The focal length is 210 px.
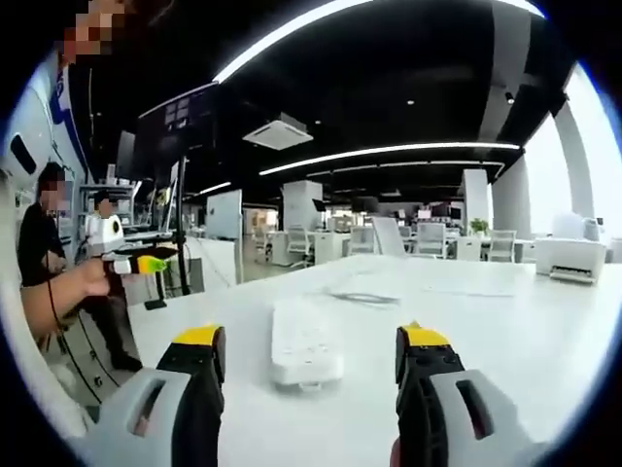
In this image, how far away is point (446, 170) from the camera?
4462mm

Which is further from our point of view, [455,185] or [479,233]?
[455,185]

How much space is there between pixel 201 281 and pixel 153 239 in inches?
47.37

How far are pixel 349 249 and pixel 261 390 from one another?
3.71m

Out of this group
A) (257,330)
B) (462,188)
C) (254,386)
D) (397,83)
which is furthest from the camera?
(462,188)

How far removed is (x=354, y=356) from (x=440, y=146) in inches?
175.20

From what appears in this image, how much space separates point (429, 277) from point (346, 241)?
3.64m

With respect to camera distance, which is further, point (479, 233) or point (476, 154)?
point (476, 154)

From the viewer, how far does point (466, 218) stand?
4147 millimetres

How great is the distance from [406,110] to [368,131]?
1.01m

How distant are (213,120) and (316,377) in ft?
3.19

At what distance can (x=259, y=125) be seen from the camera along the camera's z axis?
2.96 metres

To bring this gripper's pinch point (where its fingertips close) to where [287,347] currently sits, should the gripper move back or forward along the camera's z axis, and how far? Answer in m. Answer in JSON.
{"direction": "forward", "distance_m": 0.072}

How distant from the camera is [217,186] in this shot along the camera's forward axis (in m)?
4.64

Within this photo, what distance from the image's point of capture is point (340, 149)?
14.374 feet

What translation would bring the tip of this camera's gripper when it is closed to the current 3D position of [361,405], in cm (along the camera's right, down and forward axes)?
(3.8, 10.8, 1.6)

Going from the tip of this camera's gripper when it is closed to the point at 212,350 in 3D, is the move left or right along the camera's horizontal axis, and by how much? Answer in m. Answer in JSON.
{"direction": "left", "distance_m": 0.058}

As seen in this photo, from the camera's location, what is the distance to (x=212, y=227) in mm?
2728

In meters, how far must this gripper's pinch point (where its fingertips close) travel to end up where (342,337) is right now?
0.19

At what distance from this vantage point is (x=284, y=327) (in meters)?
0.25

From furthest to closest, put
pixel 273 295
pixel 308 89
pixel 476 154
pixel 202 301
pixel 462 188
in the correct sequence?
pixel 462 188 > pixel 476 154 > pixel 308 89 > pixel 273 295 > pixel 202 301

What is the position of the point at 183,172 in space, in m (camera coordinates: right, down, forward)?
(-0.675, -0.340, 0.895)

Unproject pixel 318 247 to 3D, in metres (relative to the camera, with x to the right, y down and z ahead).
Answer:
(0.151, 0.210, 3.959)

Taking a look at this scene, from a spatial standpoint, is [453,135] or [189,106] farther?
[453,135]

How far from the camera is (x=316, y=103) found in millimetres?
2656

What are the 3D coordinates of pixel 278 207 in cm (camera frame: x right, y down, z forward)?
(-81.9, -74.3, 515.6)

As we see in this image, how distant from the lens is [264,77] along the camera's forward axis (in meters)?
1.98
